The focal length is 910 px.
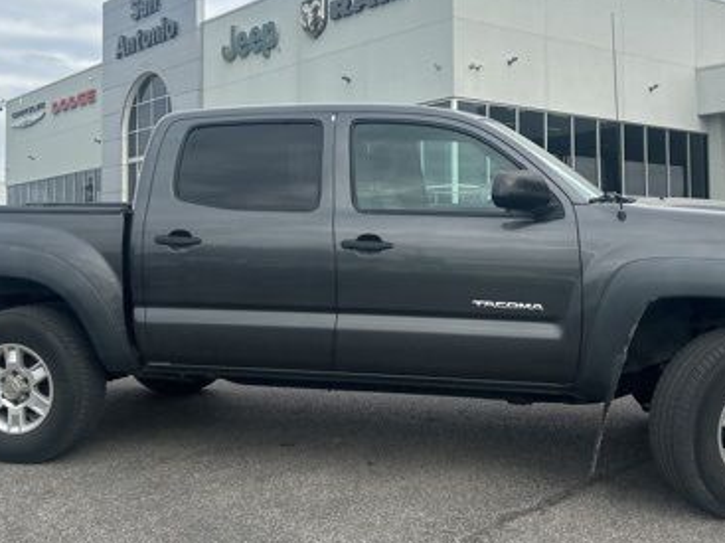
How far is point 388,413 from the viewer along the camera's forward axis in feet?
19.8

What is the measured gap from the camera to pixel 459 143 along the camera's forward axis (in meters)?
4.57

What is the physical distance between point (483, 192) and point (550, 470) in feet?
5.01

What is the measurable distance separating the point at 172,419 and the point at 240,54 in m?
23.4

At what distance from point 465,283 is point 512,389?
1.85 feet

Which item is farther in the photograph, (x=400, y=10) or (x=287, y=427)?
(x=400, y=10)

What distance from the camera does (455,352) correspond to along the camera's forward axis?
169 inches

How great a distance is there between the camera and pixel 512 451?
5147mm

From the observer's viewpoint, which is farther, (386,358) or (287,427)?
(287,427)

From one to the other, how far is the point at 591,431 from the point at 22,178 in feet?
155

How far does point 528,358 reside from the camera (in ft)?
13.9

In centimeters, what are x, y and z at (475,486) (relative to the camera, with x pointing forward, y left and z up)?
(453, -55, -105)

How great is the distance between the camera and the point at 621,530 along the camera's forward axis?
397cm

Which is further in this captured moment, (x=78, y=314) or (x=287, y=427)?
(x=287, y=427)

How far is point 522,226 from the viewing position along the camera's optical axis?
13.9 ft

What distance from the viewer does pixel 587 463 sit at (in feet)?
16.2

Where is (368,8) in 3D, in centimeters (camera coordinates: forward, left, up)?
(2265, -15, 668)

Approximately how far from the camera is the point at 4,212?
497 centimetres

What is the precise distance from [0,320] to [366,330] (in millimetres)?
2017

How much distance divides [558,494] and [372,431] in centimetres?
145

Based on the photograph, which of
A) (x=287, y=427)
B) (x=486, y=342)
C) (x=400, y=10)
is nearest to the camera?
(x=486, y=342)

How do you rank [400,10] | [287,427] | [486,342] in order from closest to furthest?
1. [486,342]
2. [287,427]
3. [400,10]

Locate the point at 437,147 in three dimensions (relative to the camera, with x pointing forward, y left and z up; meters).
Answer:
(4.59, -0.38, 0.64)
